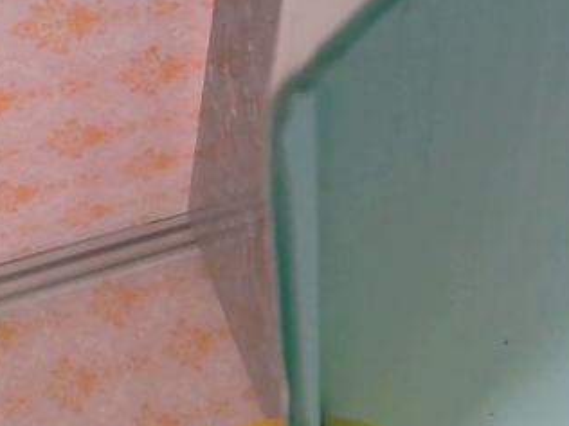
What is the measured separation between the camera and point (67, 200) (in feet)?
2.160

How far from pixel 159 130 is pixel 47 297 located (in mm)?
256

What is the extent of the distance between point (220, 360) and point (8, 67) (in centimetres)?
39.7

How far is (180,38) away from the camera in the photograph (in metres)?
0.504

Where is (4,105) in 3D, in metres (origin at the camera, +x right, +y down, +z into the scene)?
(-0.198, -0.077, 0.503)

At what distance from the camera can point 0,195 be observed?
0.610 metres

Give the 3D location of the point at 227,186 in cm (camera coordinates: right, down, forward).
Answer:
(-4.4, -2.1, 55.7)

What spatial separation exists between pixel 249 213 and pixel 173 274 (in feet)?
0.946

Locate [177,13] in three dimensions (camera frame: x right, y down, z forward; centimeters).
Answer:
(-7.3, -13.6, 47.9)

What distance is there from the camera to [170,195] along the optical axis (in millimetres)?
725

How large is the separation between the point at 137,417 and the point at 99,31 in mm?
408

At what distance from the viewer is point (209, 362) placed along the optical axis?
750 millimetres

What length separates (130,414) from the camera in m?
0.714

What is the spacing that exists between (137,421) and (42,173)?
272 mm

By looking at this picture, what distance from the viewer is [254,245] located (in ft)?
1.738

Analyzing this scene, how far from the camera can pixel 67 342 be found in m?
0.734

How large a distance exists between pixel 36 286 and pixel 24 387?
101mm

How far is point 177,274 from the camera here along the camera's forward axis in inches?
30.93
